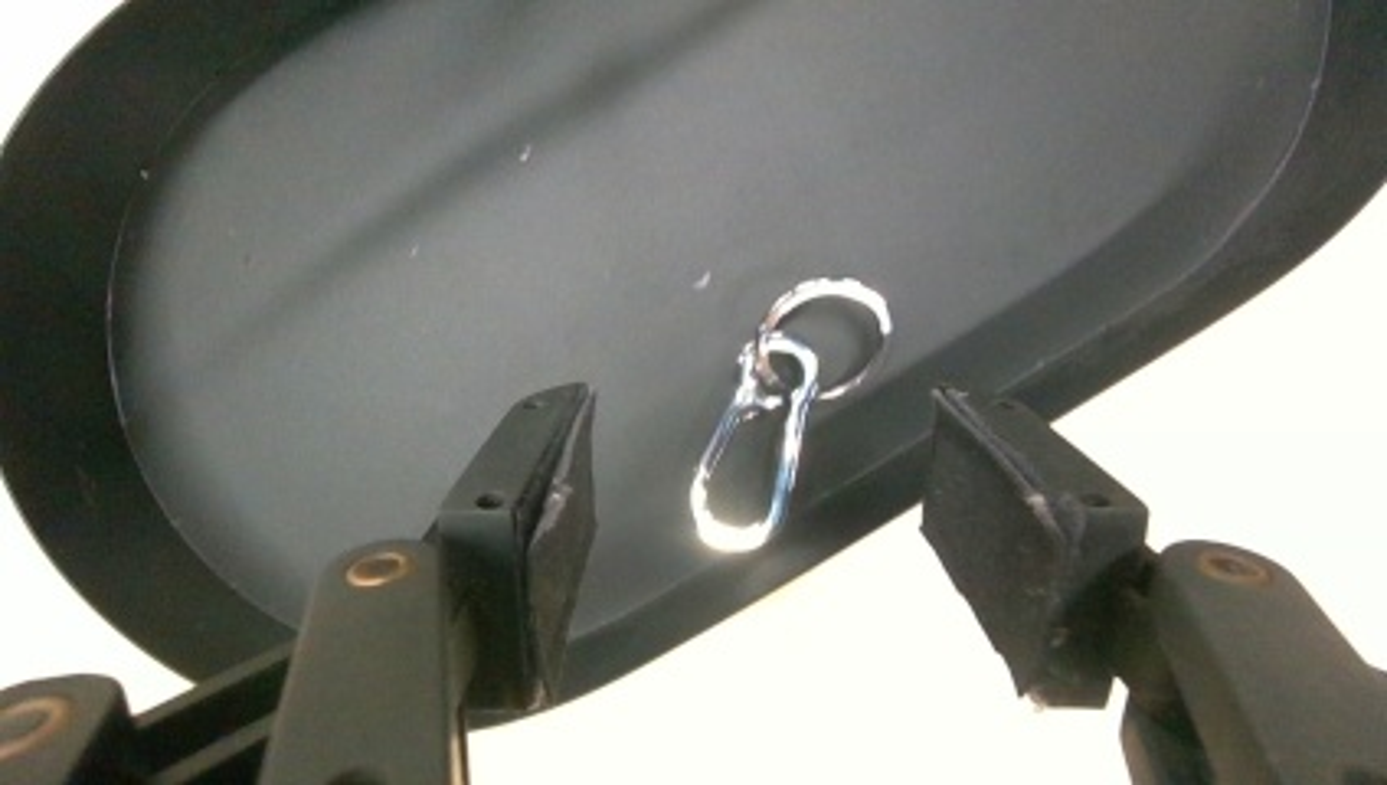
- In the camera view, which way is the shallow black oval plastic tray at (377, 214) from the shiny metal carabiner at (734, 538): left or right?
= left
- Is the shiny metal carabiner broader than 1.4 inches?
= No.
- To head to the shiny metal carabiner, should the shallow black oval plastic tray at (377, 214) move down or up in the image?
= down
